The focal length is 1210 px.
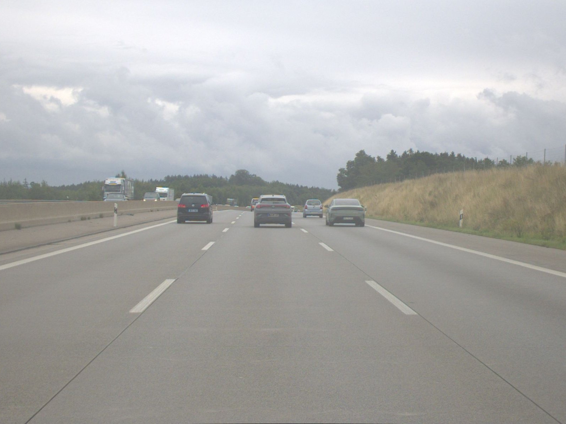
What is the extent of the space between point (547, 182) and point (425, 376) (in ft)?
187

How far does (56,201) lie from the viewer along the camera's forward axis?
162 ft

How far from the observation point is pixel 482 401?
9.03 metres

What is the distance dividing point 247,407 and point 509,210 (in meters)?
59.6

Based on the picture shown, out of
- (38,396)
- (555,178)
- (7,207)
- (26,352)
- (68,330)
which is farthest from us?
(555,178)

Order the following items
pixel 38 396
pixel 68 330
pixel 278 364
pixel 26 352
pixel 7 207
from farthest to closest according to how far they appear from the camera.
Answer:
1. pixel 7 207
2. pixel 68 330
3. pixel 26 352
4. pixel 278 364
5. pixel 38 396

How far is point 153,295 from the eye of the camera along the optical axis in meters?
18.1

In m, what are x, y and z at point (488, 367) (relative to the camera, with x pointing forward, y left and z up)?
(10.86, -1.84, -1.39)

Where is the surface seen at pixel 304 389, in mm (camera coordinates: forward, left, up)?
(9660, -174, -1404)

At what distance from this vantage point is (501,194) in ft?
244

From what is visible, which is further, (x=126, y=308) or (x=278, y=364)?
(x=126, y=308)

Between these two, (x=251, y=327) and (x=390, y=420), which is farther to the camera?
(x=251, y=327)

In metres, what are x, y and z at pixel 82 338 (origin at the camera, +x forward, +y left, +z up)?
(12.57, 2.07, -1.30)

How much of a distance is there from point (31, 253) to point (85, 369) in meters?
20.4

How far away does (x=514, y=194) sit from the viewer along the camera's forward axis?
7033 centimetres

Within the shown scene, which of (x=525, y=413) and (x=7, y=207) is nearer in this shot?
(x=525, y=413)

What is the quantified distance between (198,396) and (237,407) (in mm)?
513

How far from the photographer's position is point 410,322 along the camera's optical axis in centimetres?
1459

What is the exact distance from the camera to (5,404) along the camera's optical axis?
28.7 ft

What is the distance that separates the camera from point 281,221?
5726 centimetres

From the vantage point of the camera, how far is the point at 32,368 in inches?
417

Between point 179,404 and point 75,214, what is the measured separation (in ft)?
150

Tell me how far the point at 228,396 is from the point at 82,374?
64.3 inches
